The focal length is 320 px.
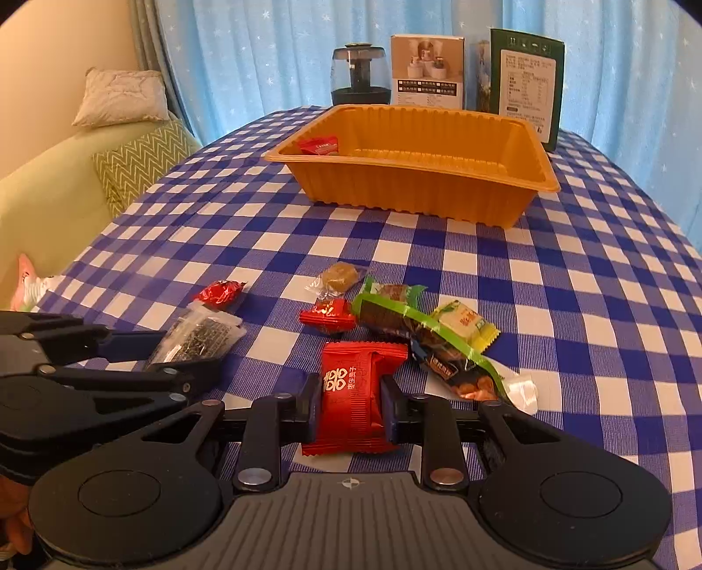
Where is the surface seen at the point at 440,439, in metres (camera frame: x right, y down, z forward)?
(0.021, 0.032, 0.071)

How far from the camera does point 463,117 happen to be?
36.4cm

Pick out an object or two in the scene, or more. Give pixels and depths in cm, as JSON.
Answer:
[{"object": "red snack packet", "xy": [358, 390], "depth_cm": 13.2}]

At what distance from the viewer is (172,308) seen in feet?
0.79

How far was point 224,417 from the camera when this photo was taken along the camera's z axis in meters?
0.09

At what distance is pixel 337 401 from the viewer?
13.0 cm

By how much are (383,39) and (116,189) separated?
1.07 m

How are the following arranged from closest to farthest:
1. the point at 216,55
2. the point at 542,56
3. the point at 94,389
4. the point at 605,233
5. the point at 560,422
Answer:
the point at 94,389 < the point at 560,422 < the point at 605,233 < the point at 542,56 < the point at 216,55

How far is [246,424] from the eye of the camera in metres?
0.08

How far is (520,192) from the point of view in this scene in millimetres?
239

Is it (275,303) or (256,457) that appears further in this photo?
(275,303)

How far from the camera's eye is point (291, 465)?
15.0 cm

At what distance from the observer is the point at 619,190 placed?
340 millimetres

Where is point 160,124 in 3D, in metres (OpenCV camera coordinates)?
(-0.800, -0.757, 1.060)

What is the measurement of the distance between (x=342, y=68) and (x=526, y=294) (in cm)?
61.4

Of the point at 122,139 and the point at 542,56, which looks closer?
the point at 542,56

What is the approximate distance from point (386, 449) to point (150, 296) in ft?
0.80

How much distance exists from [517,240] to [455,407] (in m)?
0.18
